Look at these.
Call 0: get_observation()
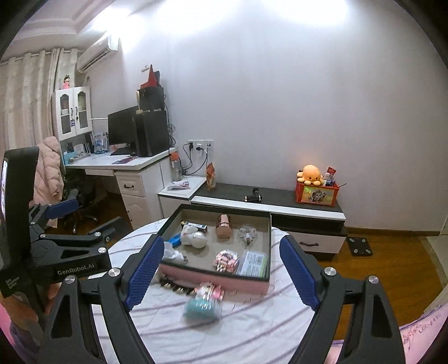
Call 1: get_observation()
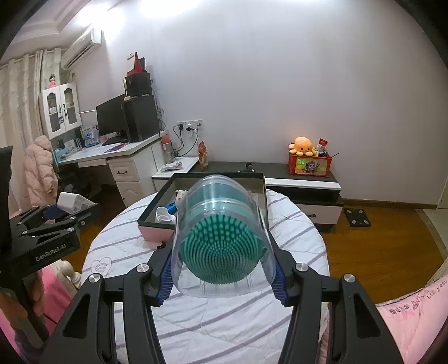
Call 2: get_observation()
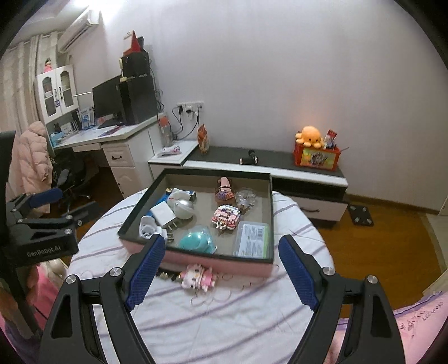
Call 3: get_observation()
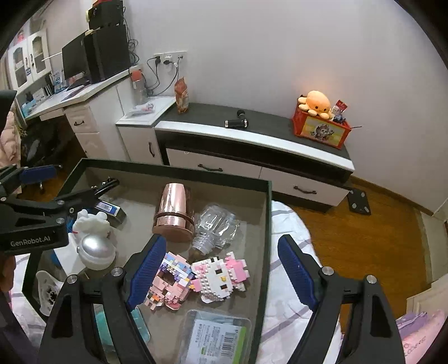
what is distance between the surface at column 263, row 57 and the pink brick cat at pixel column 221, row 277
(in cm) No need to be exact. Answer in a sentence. Taking depth into account, the surface at column 263, row 57 and the pink brick cat at pixel column 221, row 277 are 106 centimetres apart.
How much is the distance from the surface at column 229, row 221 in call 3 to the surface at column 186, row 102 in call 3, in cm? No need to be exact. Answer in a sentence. The direct distance between the surface at column 229, row 221 in call 3 and the surface at column 186, row 102 in call 3 works out to 99 centimetres.
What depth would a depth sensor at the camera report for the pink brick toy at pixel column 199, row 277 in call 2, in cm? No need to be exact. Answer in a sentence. Judging by eye, the pink brick toy at pixel column 199, row 277 in call 2 is 24 centimetres from the camera.
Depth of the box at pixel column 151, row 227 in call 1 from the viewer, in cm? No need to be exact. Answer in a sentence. The range from the camera to the box at pixel column 151, row 227 in call 1 is 34 centimetres.
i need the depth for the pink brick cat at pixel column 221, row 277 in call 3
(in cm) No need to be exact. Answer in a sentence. From the lens, the pink brick cat at pixel column 221, row 277 in call 3 is about 14 centimetres away.
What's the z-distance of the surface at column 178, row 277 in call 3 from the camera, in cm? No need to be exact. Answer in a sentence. The camera's distance to the surface at column 178, row 277 in call 3 comes out to 15 centimetres.
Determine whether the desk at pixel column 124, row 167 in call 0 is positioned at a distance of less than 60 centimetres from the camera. No
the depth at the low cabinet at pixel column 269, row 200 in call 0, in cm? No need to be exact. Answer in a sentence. The camera's distance to the low cabinet at pixel column 269, row 200 in call 0 comes out to 124 centimetres.
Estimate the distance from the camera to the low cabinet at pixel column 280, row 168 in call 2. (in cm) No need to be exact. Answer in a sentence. Measured from the camera, the low cabinet at pixel column 280, row 168 in call 2 is 110 centimetres away.
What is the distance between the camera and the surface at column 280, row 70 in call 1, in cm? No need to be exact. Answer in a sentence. The surface at column 280, row 70 in call 1 appears at a camera distance of 101 centimetres.
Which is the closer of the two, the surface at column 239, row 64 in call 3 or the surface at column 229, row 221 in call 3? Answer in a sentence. Between the surface at column 229, row 221 in call 3 and the surface at column 239, row 64 in call 3, the nearer to the camera turns out to be the surface at column 229, row 221 in call 3.
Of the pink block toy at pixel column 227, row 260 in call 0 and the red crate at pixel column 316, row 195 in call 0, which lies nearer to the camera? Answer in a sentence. The pink block toy at pixel column 227, row 260 in call 0 and the red crate at pixel column 316, row 195 in call 0 differ in depth, and the closer of them is the pink block toy.
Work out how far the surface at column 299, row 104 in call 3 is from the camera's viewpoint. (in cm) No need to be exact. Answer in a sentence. The surface at column 299, row 104 in call 3 is at a depth of 79 centimetres.
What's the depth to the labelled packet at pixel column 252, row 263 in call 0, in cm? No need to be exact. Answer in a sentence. The camera depth at the labelled packet at pixel column 252, row 263 in call 0 is 34 centimetres.
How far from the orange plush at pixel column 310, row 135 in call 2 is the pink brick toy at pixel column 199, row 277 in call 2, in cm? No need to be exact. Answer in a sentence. A straight line from the pink brick toy at pixel column 199, row 277 in call 2 to the orange plush at pixel column 310, row 135 in call 2 would be 109 centimetres long.
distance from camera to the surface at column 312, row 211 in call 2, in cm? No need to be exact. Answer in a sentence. Seen from the camera, the surface at column 312, row 211 in call 2 lies at a depth of 110 centimetres.
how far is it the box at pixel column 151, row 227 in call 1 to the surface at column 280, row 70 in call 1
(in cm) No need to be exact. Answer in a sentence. The estimated distance from the surface at column 280, row 70 in call 1 to the box at pixel column 151, row 227 in call 1 is 134 centimetres.
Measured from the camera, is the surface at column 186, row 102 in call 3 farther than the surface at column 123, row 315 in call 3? Yes
